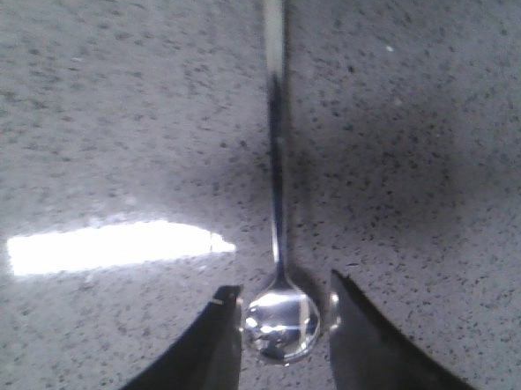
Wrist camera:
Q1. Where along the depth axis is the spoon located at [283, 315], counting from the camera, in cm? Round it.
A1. 21

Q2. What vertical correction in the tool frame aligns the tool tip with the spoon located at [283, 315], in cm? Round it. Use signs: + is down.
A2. 6

